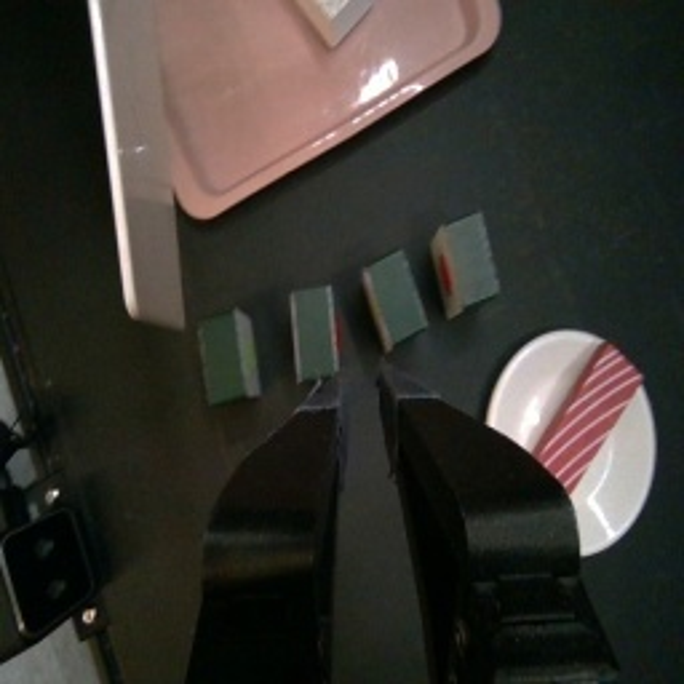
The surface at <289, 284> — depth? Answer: 0.275 meters
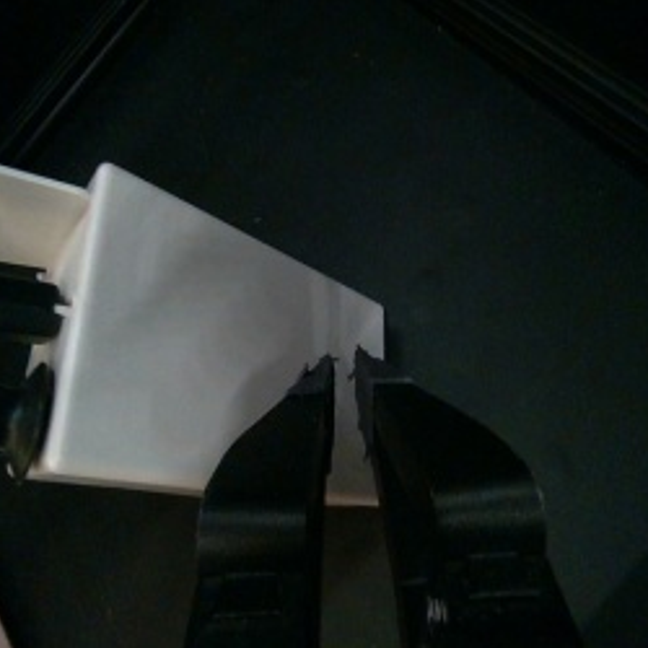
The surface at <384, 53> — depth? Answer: 0.284 meters
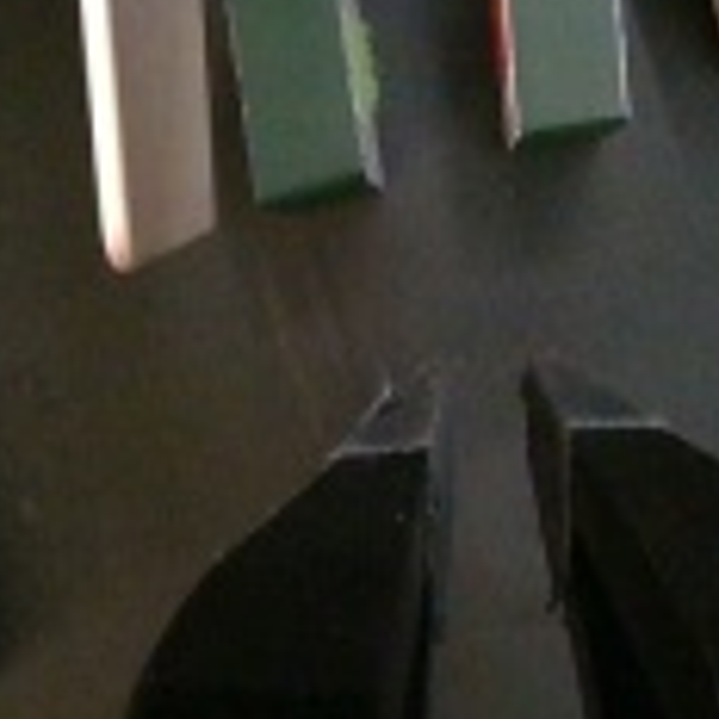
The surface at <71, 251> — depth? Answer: 0.236 meters
